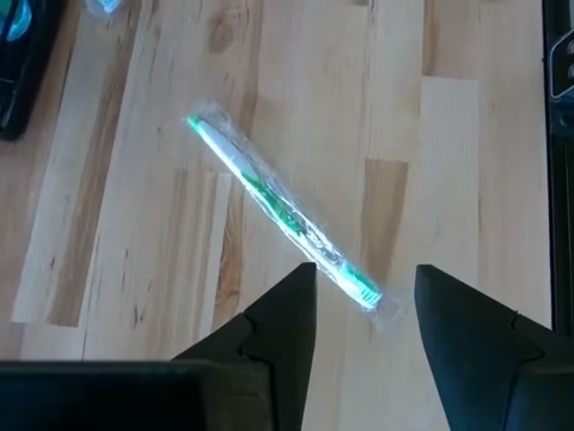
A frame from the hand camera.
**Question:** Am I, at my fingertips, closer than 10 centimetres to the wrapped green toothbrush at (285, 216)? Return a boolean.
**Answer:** False

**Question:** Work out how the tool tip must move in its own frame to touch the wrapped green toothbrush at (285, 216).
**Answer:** 4.0 centimetres left; 3.2 centimetres down; 14.9 centimetres forward

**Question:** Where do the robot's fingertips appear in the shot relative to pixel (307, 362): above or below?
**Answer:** Above

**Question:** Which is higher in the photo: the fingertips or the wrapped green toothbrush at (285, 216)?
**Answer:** The wrapped green toothbrush at (285, 216)

